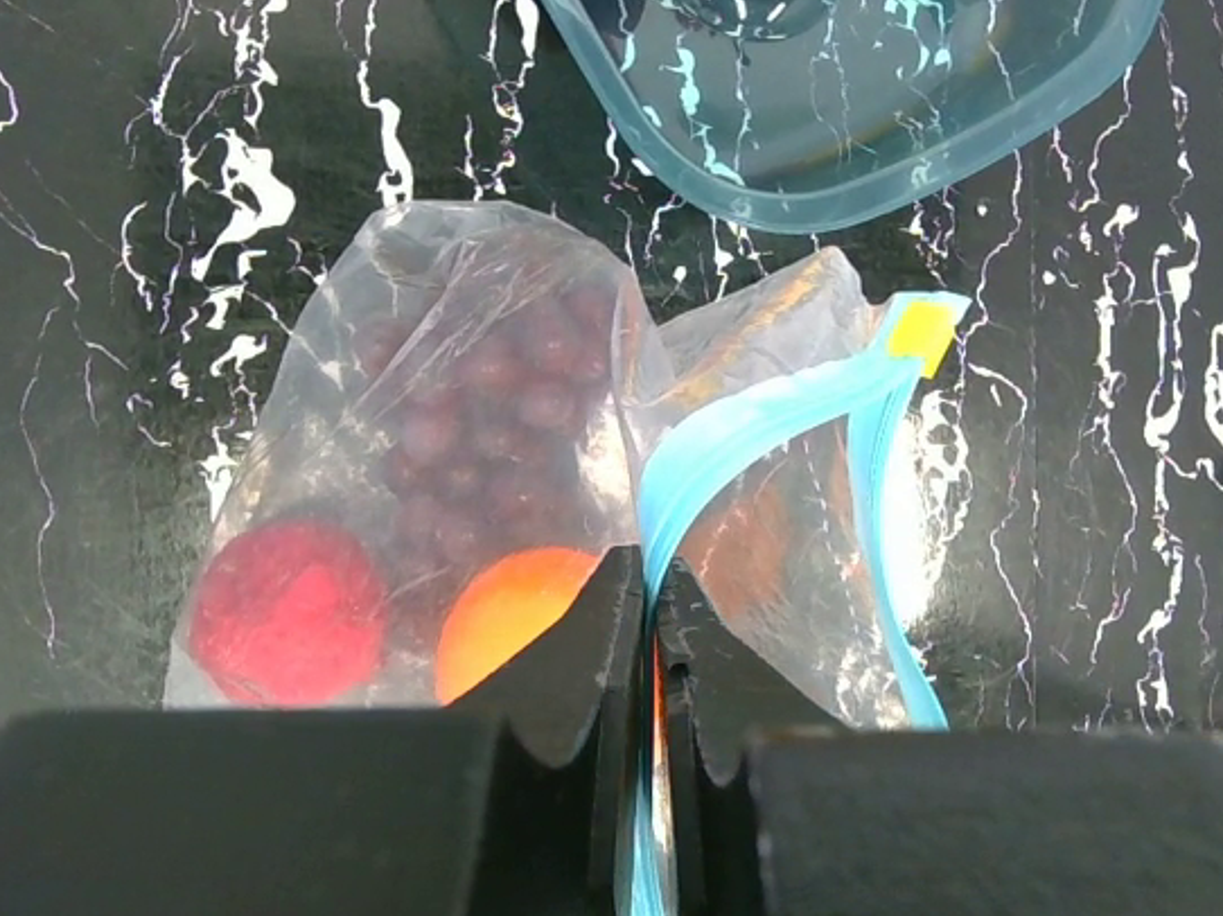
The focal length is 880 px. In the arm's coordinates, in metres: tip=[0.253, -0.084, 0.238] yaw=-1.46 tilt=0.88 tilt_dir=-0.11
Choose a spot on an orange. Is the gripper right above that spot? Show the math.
Orange: pixel (531, 587)
Where the gripper would land: (521, 494)
Gap right in the picture ≈ -0.002 m
Gap up in the picture ≈ -0.027 m
Picture right, in the arm's axes = (cos(yaw), sin(yaw)) = (cos(-1.46), sin(-1.46)) = (0.111, -0.994)
Picture up, in the arm's axes = (-sin(yaw), cos(yaw)) = (0.994, 0.111)
Move = gap right × picture right + gap up × picture up = -0.002 × (0.111, -0.994) + (-0.027) × (0.994, 0.111) = (-0.027, -0.001) m
New position = tip + move = (0.253, -0.084) + (-0.027, -0.001) = (0.226, -0.085) m
Length of the move = √((-0.027)² + (-0.001)²) = 0.027 m
Lined up (within 0.02 m)? 0.027 ≥ 0.02, so no
